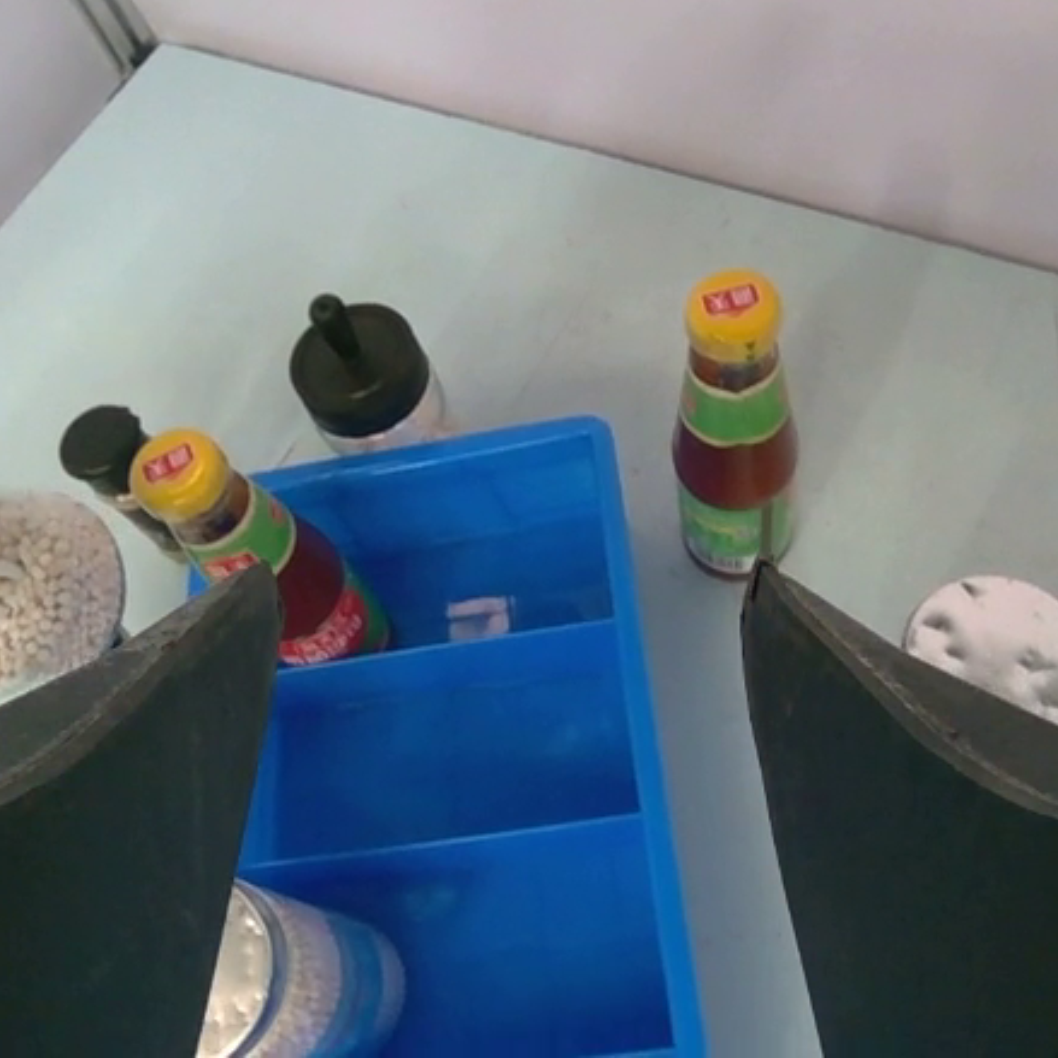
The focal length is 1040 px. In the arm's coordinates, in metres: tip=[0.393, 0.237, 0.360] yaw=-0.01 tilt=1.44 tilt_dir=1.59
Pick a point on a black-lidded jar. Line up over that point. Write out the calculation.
Black-lidded jar: pixel (362, 377)
Going straight down, the gripper lands at: (662, 896)
Error right in the image ≈ -0.117 m
Error up in the image ≈ 0.222 m
Image right, in the arm's axes = (cos(yaw), sin(yaw)) = (cos(-0.01), sin(-0.01)) = (1.000, -0.010)
Image up, in the arm's axes = (-sin(yaw), cos(yaw)) = (0.010, 1.000)
Move = error right × image right + error up × image up = -0.117 × (1.000, -0.010) + 0.222 × (0.010, 1.000) = (-0.115, 0.223) m
Goal = tip + move = (0.393, 0.237) + (-0.115, 0.223) = (0.278, 0.460) m
Distance to move = √((-0.115)² + 0.223²) = 0.251 m
Lined up to begin with (within 0.02 m)? 0.251 ≥ 0.02, so no
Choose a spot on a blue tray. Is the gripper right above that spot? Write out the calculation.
Blue tray: pixel (497, 839)
Going straight down, the gripper lands at: (662, 896)
Error right in the image ≈ -0.066 m
Error up in the image ≈ 0.027 m
Image right, in the arm's axes = (cos(yaw), sin(yaw)) = (cos(-0.01), sin(-0.01)) = (1.000, -0.010)
Image up, in the arm's axes = (-sin(yaw), cos(yaw)) = (0.010, 1.000)
Move = error right × image right + error up × image up = -0.066 × (1.000, -0.010) + 0.027 × (0.010, 1.000) = (-0.066, 0.028) m
Goal = tip + move = (0.393, 0.237) + (-0.066, 0.028) = (0.327, 0.265) m
Distance to move = √((-0.066)² + 0.028²) = 0.072 m
Lined up (within 0.02 m)? 0.072 ≥ 0.02, so no
